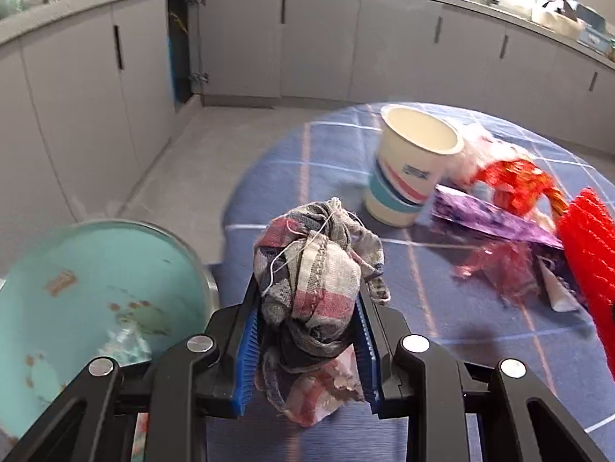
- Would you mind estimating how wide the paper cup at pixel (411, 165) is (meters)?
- 0.056m
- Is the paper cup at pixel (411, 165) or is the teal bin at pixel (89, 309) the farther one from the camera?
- the teal bin
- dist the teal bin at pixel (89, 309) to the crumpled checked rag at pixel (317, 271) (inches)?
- 13.2in
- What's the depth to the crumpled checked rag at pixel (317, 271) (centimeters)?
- 9.4cm
